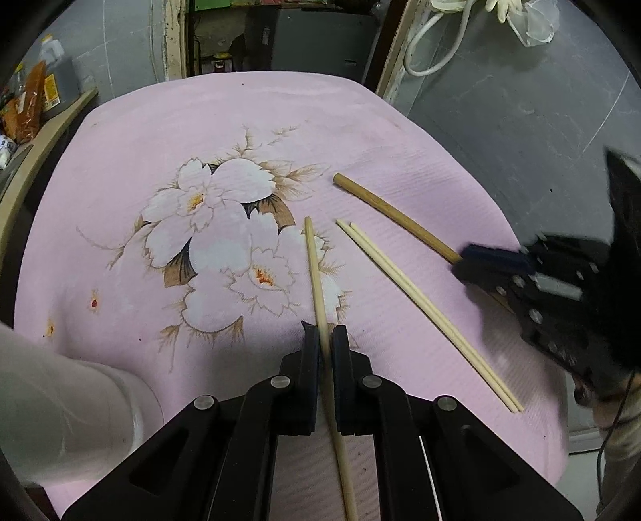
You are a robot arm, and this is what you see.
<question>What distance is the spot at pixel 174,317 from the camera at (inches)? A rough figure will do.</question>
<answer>Looks like 4 in.</answer>
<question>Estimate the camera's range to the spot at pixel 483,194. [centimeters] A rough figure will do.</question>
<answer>Close to 22 cm.</answer>
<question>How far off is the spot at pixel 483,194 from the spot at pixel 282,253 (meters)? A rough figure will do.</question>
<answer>I'd say 0.22 m.</answer>
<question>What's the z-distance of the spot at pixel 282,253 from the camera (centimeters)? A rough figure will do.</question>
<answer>It's 14 cm away.</answer>
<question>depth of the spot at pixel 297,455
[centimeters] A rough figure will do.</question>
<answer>It's about 9 cm away.</answer>
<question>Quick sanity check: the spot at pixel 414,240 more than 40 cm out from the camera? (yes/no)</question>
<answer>no</answer>
